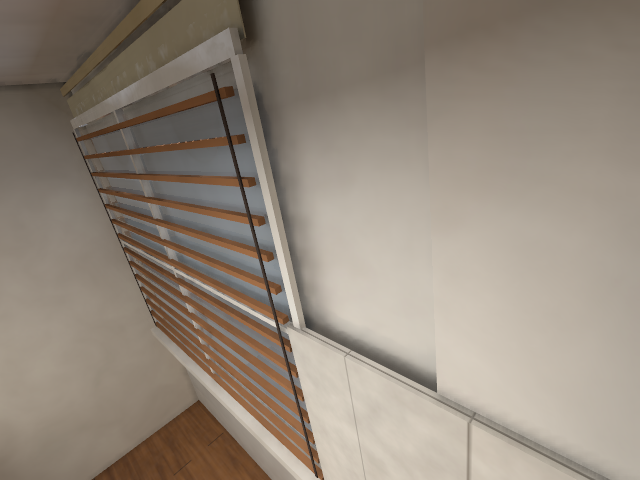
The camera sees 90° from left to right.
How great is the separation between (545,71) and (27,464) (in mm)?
3301

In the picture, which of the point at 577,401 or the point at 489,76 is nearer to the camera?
the point at 489,76

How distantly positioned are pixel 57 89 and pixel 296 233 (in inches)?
81.30

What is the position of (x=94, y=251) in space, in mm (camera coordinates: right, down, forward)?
(-1565, 80, 2233)

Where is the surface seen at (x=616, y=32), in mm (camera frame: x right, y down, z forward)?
(281, -197, 305)

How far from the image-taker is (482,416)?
59.6 centimetres

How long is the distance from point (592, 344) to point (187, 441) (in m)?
3.015

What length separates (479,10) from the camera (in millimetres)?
371

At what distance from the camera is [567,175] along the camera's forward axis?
37.3cm

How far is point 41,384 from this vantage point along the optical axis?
2136 mm

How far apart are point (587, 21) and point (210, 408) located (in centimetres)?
320.5

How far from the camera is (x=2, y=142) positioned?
6.026 ft

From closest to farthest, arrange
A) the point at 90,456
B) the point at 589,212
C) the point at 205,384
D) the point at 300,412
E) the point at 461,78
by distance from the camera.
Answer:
the point at 589,212 < the point at 461,78 < the point at 300,412 < the point at 205,384 < the point at 90,456

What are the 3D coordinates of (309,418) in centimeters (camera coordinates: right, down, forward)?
(-3.6, 60.5, 109.0)

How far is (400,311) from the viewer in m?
0.757

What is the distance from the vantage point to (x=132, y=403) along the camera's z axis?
2.573 m

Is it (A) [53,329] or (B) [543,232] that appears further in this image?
(A) [53,329]

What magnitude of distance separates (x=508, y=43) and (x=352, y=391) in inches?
30.75

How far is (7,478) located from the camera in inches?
82.08

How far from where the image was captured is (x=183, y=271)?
142.1 centimetres

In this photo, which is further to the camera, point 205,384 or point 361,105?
point 205,384

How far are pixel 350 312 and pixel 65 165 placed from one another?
217.1 centimetres

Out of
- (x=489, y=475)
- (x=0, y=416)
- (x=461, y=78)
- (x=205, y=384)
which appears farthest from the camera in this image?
(x=0, y=416)
